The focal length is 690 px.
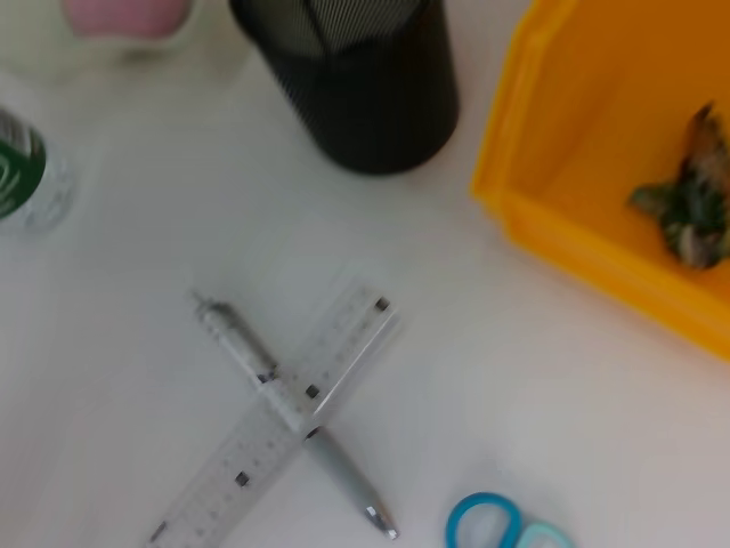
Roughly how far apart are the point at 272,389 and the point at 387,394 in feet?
0.175

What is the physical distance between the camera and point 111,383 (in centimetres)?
33.7

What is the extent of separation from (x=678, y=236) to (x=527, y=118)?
3.72 inches

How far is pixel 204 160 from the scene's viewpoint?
36.4 centimetres

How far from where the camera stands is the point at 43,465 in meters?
0.332

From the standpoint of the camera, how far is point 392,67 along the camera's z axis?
267 millimetres

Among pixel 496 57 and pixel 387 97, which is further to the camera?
pixel 496 57

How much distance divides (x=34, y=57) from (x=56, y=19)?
2.5 centimetres

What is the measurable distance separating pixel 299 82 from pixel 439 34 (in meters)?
0.059

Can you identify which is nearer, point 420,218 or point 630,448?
point 630,448

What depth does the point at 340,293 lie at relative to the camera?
327 millimetres

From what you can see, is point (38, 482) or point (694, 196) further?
point (38, 482)

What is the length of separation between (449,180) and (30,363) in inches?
8.96

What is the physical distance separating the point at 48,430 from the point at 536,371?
0.763ft

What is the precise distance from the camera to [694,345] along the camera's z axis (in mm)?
291

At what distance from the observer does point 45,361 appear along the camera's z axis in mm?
348

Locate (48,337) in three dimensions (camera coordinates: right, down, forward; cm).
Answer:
(-16.3, 3.1, 35.1)

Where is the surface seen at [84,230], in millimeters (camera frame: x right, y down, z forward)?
(-151, -24, 366)

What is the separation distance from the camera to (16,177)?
1.084ft

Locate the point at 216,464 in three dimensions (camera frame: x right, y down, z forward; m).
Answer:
(-0.071, 0.086, 0.315)

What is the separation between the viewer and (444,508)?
291 mm
